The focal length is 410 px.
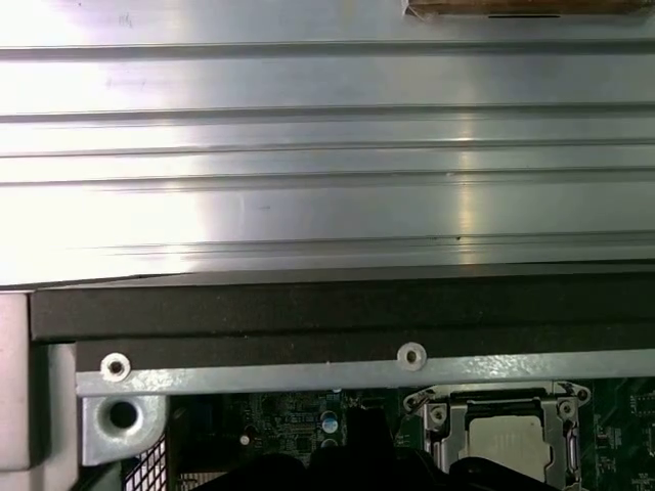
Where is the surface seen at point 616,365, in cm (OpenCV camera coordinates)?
(5.1, 2.0, 7.1)

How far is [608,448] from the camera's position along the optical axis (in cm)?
21.9

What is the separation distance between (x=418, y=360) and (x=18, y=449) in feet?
0.23

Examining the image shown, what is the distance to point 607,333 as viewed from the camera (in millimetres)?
70

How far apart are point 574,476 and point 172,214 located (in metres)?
0.26

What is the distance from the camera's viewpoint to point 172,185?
22.9 cm

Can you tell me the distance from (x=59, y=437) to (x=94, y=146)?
200 mm

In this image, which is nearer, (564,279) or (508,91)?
(564,279)

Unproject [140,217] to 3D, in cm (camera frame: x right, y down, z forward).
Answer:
(-10.5, -1.9, 22.8)

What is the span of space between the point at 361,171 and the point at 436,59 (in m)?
0.08

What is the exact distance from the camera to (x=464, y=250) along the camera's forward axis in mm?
230

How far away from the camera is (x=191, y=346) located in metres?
0.07

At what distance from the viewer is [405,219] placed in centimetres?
23.0

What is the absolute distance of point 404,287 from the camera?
6.9 cm

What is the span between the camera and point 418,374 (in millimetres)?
70

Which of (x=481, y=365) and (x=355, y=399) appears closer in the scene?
(x=481, y=365)

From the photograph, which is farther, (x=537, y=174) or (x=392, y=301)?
(x=537, y=174)

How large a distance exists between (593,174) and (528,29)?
0.09 m

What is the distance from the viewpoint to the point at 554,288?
0.227 ft

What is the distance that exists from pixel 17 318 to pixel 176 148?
0.18m

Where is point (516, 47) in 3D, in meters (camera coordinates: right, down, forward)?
(0.111, -0.120, 0.236)
